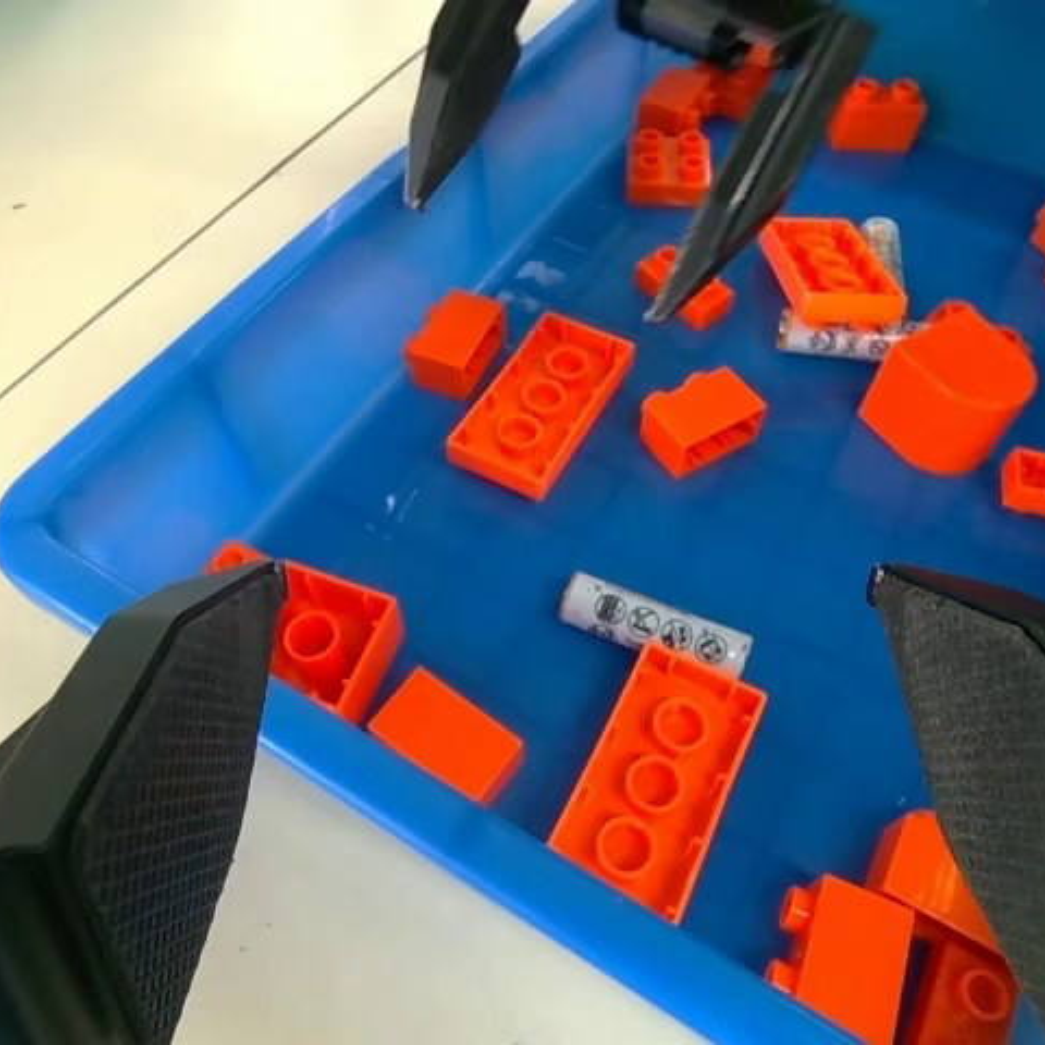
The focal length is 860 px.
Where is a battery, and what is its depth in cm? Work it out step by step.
Location: (599, 608)
Opposite edges: (565, 595), (744, 662)
Apparent size = sqrt((744 - 565)^2 + (662 - 595)^2) = 191 px
True size ≈ 4.5 cm
Depth = focal length * true size / apparent size = 860 * 4.5 / 191 = 20.3 cm
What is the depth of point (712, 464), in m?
0.24
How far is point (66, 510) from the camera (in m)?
0.17
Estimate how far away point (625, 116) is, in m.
0.33
